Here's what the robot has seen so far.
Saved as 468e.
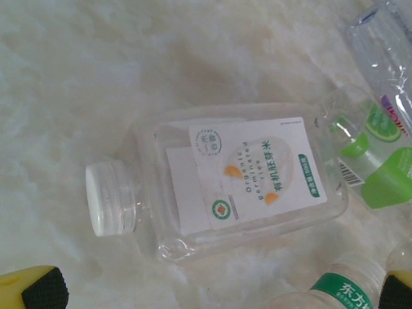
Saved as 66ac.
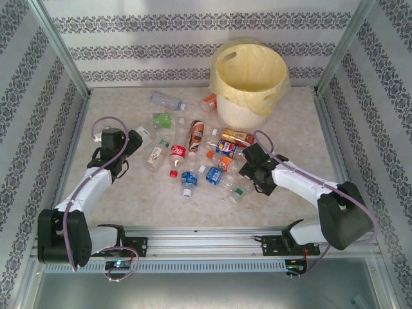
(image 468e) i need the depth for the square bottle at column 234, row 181 18.4 cm
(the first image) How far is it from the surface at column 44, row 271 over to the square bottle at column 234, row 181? 11.6 cm
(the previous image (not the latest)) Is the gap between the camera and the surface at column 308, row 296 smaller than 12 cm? no
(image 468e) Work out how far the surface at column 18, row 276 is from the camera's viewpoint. 8.2 cm
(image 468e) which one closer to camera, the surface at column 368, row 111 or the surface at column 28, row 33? the surface at column 28, row 33
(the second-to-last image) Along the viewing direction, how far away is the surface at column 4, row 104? 19.4 cm
